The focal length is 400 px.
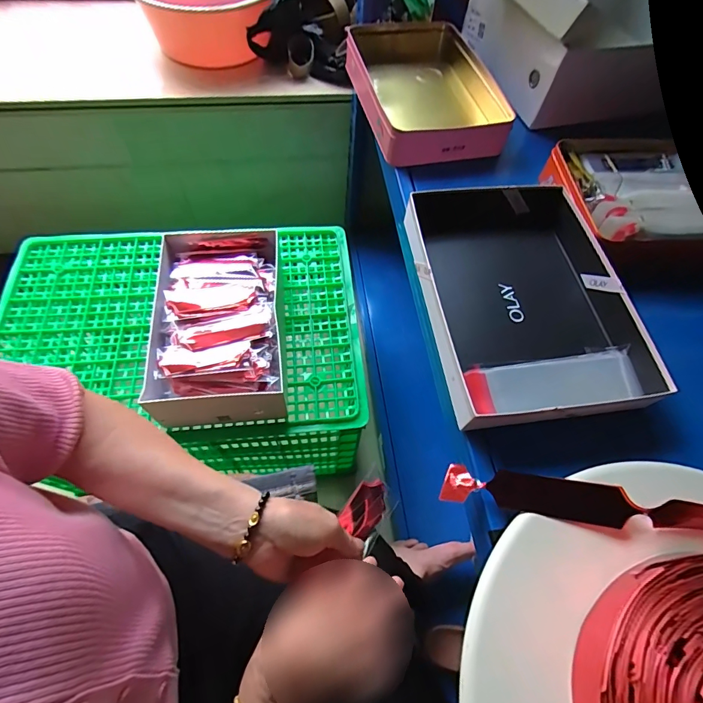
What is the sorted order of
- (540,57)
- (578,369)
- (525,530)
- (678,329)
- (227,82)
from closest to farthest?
(525,530) < (578,369) < (678,329) < (540,57) < (227,82)

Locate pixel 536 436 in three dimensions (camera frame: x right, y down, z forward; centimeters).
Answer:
(21.0, 9.6, 45.4)

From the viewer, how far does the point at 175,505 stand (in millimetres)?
319

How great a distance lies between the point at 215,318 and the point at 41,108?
761 millimetres

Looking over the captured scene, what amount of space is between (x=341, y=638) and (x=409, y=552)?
517 mm

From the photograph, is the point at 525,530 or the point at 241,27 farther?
the point at 241,27

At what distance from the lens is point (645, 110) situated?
673mm

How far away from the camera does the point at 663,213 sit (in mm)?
508

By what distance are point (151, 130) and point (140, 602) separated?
107.6 cm

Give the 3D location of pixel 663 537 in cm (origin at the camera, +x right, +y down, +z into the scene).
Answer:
(28.4, 16.9, 36.4)

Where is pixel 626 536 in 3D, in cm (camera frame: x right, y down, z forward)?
(24.8, 16.7, 36.2)

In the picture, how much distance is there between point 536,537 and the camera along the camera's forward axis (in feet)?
1.18

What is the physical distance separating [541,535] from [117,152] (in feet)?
4.10

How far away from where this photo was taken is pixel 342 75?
3.043ft

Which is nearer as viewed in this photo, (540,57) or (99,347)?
(540,57)

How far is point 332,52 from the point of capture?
0.96 metres

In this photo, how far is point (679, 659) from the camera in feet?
0.95

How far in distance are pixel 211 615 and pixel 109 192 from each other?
3.930ft

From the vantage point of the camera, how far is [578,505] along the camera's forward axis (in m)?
0.37

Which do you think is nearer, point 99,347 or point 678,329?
point 678,329

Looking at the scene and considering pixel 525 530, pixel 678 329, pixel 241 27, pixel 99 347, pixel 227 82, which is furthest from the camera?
pixel 227 82

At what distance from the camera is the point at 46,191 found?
114.7 cm

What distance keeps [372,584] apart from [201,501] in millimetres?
157
